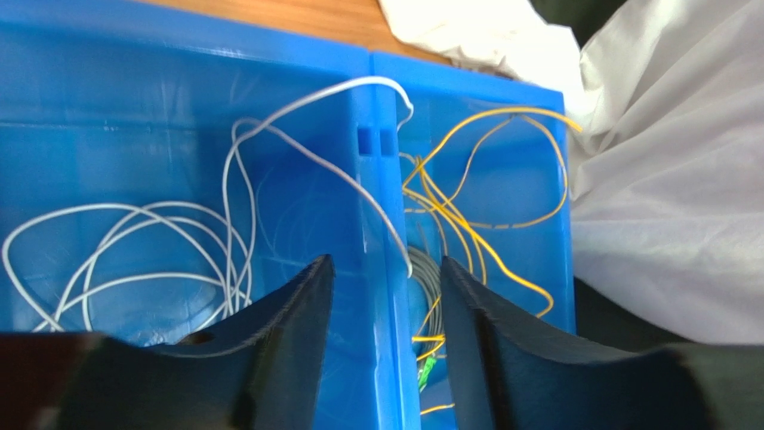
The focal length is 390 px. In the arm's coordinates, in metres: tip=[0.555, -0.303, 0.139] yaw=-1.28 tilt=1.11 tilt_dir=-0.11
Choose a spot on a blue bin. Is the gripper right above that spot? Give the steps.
Blue bin: pixel (133, 76)
Going straight down, the gripper lands at: (371, 267)
Gap right in the picture ≈ -0.084 m
Gap up in the picture ≈ 0.065 m
Picture right, in the arm's axes = (cos(yaw), sin(yaw)) = (cos(-1.28), sin(-1.28)) = (0.287, -0.958)
Picture up, in the arm's axes = (-sin(yaw), cos(yaw)) = (0.958, 0.287)
Move = gap right × picture right + gap up × picture up = -0.084 × (0.287, -0.958) + 0.065 × (0.958, 0.287) = (0.038, 0.099) m
New position = tip + move = (0.555, -0.303) + (0.038, 0.099) = (0.593, -0.204) m
Length of the move = √(0.038² + 0.099²) = 0.106 m
Lined up (within 0.02 m)? 0.106 ≥ 0.02, so no
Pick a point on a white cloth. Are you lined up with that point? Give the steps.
White cloth: pixel (667, 96)
Going straight down, the gripper lands at: (371, 267)
Gap right in the picture ≈ 0.262 m
Gap up in the picture ≈ 0.132 m
Picture right, in the arm's axes = (cos(yaw), sin(yaw)) = (cos(-1.28), sin(-1.28)) = (0.287, -0.958)
Picture up, in the arm's axes = (-sin(yaw), cos(yaw)) = (0.958, 0.287)
Move = gap right × picture right + gap up × picture up = 0.262 × (0.287, -0.958) + 0.132 × (0.958, 0.287) = (0.202, -0.213) m
New position = tip + move = (0.555, -0.303) + (0.202, -0.213) = (0.757, -0.516) m
Length of the move = √(0.202² + (-0.213)²) = 0.294 m
Lined up (within 0.02 m)? 0.294 ≥ 0.02, so no
